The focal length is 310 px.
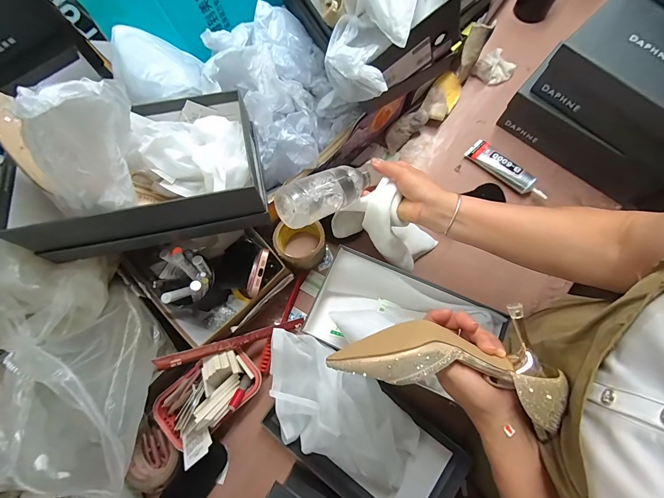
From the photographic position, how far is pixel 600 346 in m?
0.256

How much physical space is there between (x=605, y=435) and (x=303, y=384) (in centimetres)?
35.3

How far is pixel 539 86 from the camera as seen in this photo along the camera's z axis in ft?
1.857

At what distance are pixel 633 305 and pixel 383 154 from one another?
0.504 metres

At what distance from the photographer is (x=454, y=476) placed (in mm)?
546

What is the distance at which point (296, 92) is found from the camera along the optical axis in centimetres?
53.4

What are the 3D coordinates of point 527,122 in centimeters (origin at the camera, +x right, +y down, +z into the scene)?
(39.6, -25.4, 62.6)

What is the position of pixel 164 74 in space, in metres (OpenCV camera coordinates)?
(-0.239, -0.249, 0.443)

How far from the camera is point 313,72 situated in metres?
0.545

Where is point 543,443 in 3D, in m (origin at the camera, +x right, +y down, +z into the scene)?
(0.206, 0.190, 0.301)

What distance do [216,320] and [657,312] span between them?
22.03 inches

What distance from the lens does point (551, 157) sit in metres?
0.647

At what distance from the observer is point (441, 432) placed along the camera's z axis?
49.6 cm

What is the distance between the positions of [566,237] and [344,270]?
0.315 m

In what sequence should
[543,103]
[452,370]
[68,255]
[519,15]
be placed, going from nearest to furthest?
[452,370], [68,255], [543,103], [519,15]

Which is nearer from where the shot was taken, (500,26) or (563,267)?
(563,267)

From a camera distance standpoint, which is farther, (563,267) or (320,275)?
(320,275)

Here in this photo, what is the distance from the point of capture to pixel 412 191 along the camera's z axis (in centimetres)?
42.8

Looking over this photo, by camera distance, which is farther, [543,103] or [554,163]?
[554,163]

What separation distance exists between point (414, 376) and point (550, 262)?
0.221 m

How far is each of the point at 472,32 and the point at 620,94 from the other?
0.283 m

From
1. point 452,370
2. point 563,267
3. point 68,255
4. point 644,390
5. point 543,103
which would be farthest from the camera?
point 543,103

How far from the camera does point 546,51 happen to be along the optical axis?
32.31 inches
